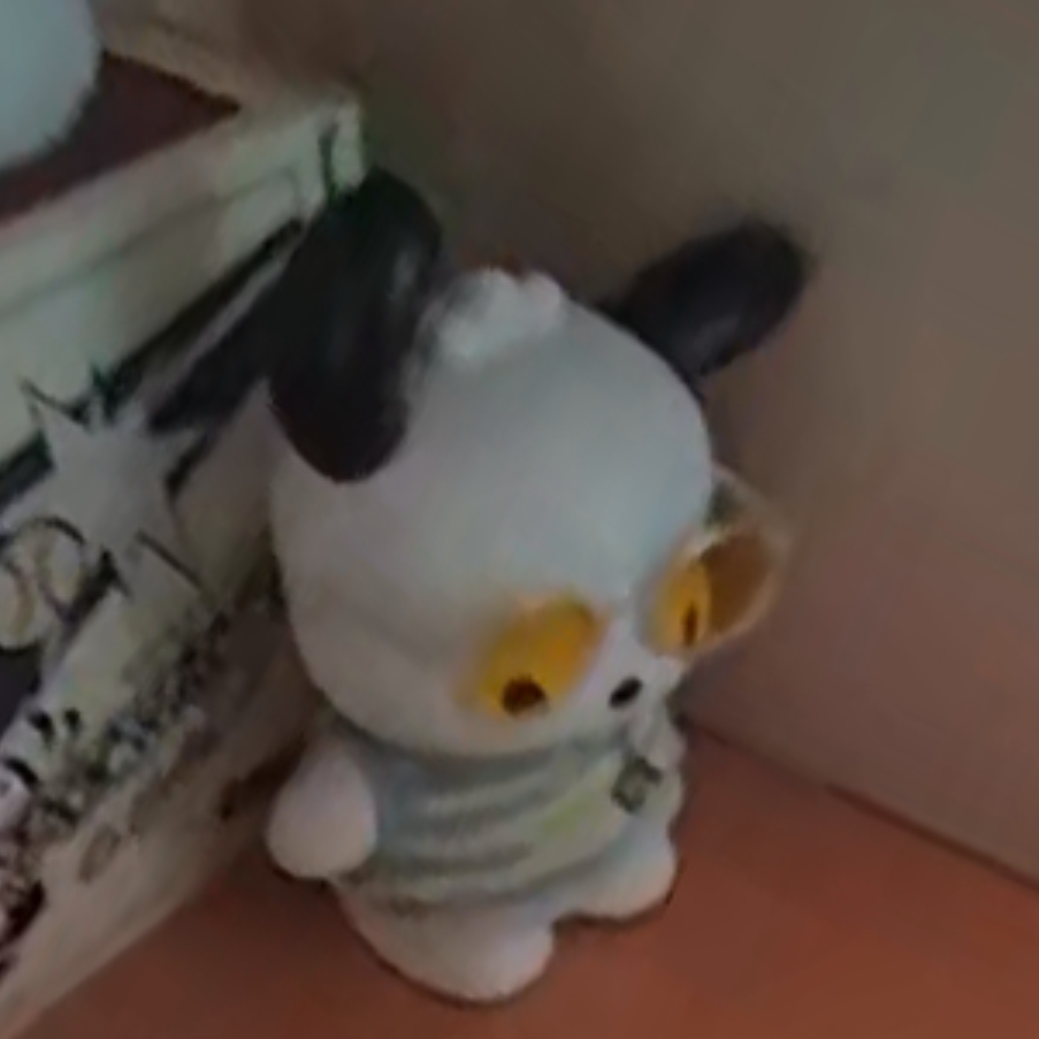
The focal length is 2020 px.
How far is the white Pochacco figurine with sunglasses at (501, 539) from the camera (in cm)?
43.8
